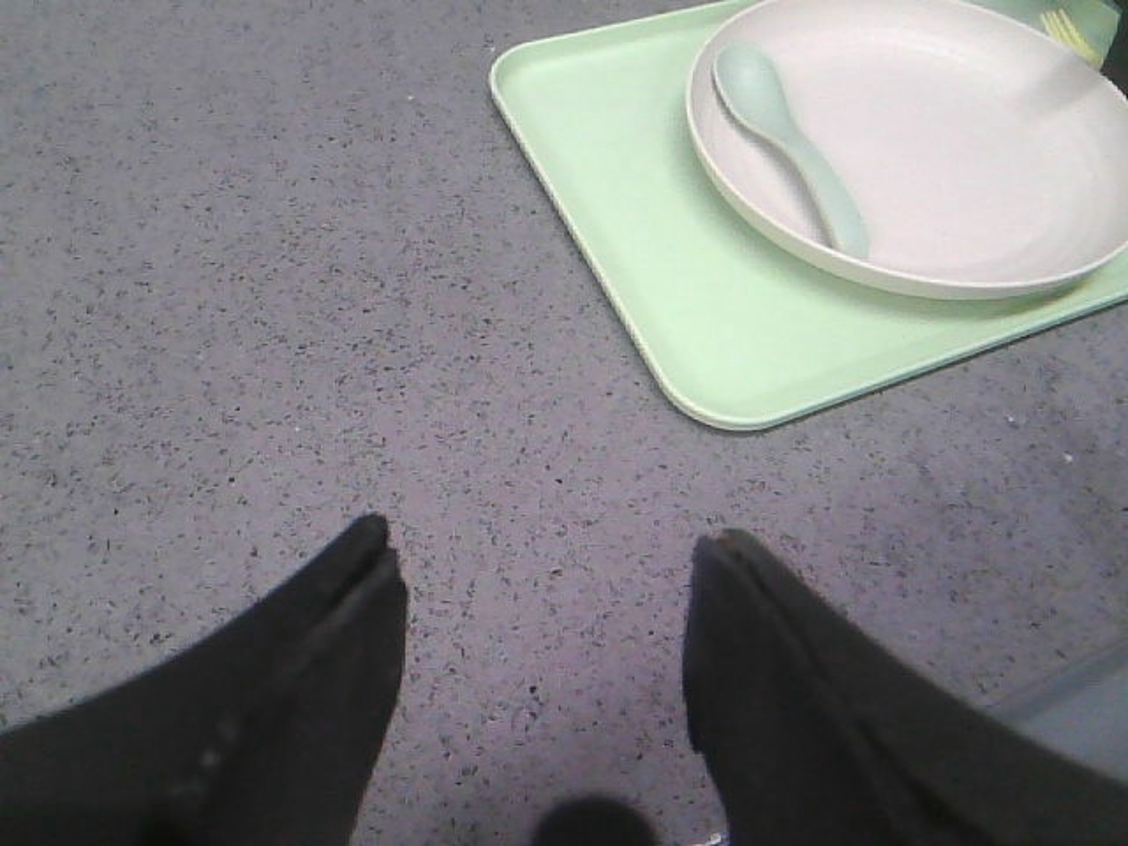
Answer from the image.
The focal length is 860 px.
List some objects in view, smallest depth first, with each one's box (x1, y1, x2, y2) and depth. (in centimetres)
1. light green tray: [490, 0, 1128, 430], 37.6 cm
2. white plate: [686, 0, 1128, 298], 44.9 cm
3. pale green spoon: [712, 42, 869, 259], 45.5 cm

